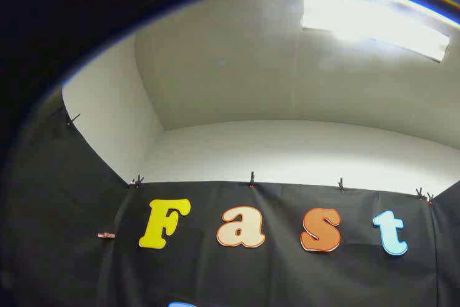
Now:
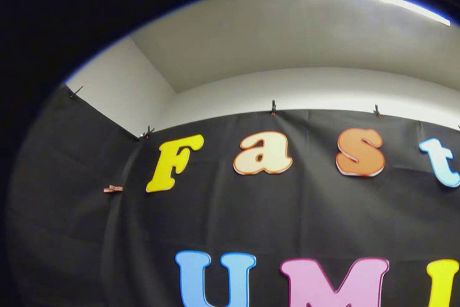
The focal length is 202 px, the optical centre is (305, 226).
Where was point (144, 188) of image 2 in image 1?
[136, 242]
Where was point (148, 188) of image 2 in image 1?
[141, 243]
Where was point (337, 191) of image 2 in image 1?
[300, 263]
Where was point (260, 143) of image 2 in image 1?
[239, 217]
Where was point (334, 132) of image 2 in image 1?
[301, 211]
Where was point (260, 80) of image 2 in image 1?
[242, 133]
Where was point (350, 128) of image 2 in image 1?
[315, 207]
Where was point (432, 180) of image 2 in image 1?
[380, 251]
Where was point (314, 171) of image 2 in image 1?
[282, 246]
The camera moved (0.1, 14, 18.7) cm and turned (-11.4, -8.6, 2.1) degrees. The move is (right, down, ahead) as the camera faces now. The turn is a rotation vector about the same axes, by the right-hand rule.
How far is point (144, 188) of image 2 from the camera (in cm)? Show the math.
In image 1: (136, 242)
Lens distortion: too large to triangulate
Depth by eye ≈ 64.0 cm
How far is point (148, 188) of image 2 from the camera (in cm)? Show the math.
In image 1: (141, 243)
Lens distortion: too large to triangulate
Depth by eye ≈ 63.5 cm
